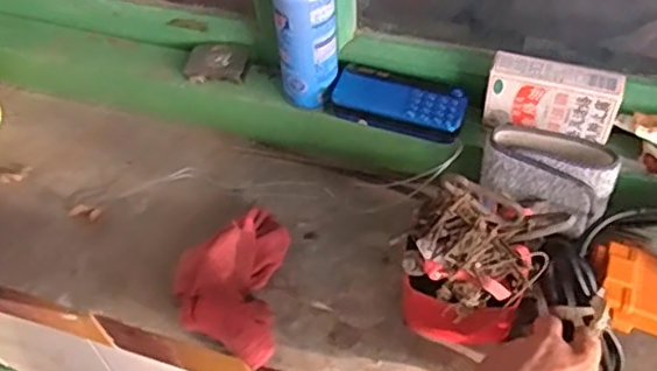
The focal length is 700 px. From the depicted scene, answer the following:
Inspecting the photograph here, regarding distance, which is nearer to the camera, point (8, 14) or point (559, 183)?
point (559, 183)

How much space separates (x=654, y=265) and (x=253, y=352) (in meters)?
0.329

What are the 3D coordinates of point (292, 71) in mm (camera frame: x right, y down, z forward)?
(-32, -101, 623)

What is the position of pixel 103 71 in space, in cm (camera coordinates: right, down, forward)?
(-23.1, -11.7, 71.7)

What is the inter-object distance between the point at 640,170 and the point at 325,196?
277 mm

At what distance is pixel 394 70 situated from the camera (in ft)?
2.129

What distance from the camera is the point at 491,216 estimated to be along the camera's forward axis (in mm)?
538

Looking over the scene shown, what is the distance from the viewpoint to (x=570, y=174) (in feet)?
1.795

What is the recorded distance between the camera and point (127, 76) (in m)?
0.700

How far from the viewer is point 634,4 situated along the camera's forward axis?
151.4cm

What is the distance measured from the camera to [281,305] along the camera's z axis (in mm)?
605

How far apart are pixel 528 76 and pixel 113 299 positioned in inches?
16.18

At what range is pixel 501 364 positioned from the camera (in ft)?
1.545

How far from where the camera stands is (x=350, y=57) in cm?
65.3

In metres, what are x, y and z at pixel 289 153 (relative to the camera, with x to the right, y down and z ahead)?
(-0.039, -0.032, 0.699)

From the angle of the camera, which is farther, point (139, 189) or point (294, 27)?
point (139, 189)

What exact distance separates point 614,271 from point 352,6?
1.043ft

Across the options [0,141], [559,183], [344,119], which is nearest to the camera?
[559,183]

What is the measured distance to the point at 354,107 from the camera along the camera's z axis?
0.625m

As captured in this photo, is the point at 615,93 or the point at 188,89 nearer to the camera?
the point at 615,93

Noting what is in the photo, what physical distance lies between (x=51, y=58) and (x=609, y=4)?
1.213 meters

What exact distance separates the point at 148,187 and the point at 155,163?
3.5cm

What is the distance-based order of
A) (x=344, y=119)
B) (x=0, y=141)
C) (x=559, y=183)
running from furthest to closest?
(x=0, y=141)
(x=344, y=119)
(x=559, y=183)
